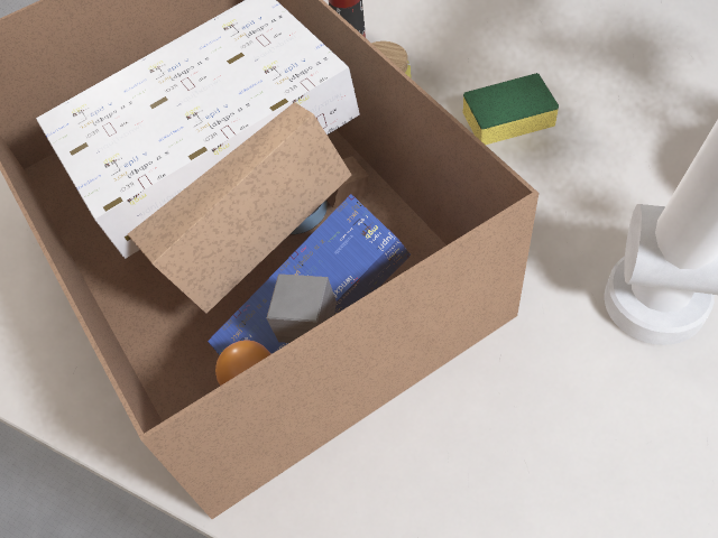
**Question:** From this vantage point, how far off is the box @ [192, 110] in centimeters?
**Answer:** 78.4 cm

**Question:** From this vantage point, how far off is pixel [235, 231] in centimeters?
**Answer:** 75.9 cm

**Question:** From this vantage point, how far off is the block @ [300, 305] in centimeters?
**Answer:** 67.7 cm

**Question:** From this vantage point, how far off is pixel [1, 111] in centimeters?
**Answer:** 97.6 cm

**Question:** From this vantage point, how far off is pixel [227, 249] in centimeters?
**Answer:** 76.5 cm

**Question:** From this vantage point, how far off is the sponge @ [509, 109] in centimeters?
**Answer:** 98.7 cm

